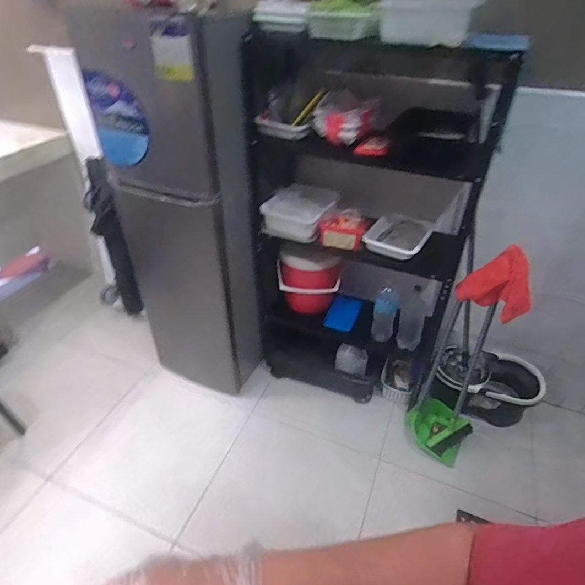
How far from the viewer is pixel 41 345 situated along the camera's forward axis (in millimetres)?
2231

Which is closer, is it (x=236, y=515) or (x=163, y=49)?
(x=163, y=49)

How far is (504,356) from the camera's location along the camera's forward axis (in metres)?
1.797

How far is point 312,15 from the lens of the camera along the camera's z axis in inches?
42.67

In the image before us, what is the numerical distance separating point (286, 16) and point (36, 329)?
7.066 ft

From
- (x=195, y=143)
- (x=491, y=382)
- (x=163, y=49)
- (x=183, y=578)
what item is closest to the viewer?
(x=183, y=578)

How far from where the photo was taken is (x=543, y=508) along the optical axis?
4.790ft

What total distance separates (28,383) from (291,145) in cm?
174.8

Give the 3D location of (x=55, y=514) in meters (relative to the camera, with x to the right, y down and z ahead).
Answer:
(-0.890, 0.836, 1.510)

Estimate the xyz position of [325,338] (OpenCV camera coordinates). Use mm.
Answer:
(148, 208, 1816)

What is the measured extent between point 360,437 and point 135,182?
4.418ft

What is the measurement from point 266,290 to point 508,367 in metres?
1.147

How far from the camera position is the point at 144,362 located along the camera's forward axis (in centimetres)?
204.1

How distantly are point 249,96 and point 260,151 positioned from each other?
20.4 cm

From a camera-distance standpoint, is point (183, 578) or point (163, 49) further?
point (163, 49)

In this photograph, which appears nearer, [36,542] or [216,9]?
[216,9]

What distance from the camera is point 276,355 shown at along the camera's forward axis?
1916mm

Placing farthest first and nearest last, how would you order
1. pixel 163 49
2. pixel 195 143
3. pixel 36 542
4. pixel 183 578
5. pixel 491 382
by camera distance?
pixel 491 382, pixel 36 542, pixel 195 143, pixel 163 49, pixel 183 578

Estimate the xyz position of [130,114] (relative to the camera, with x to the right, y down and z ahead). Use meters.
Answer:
(-0.507, -0.557, 1.259)

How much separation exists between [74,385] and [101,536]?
78.1 cm

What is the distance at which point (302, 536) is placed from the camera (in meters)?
1.505

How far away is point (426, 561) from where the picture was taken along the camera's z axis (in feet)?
1.224

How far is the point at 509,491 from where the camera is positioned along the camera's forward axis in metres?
1.582
